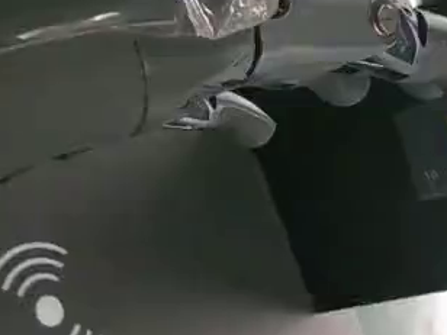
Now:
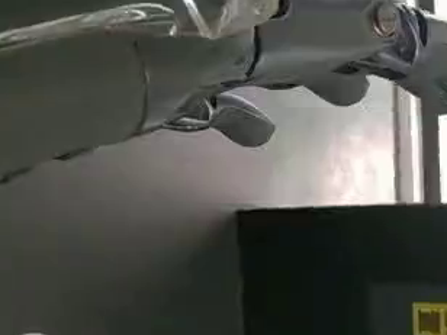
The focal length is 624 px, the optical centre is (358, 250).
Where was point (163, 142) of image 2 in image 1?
hidden
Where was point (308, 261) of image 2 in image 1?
[322, 114]
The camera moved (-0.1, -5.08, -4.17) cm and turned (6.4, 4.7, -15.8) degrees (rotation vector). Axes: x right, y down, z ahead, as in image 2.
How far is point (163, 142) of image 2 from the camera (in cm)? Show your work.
In image 1: hidden, so can't triangulate
Estimated depth ≈ 36.0 cm
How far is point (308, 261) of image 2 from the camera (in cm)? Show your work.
In image 1: (322, 114)
Lens distortion: small
Corrected for the turn = (322, 114) rotated by (-6.4, -4.7, 15.8) degrees = (301, 173)
Parallax in y = 173 - 261 = -88 px
Pixels from centre = 173 - 250 = -77 px
Depth = (focal length · move down - pixels from centre · move ahead) / parallax = (624 · (-5.08) - (-77) · (-4.17)) / (-88) = (-3169.92 - 321.09) / (-88) = -3491.01 / (-88) = 39.7 cm
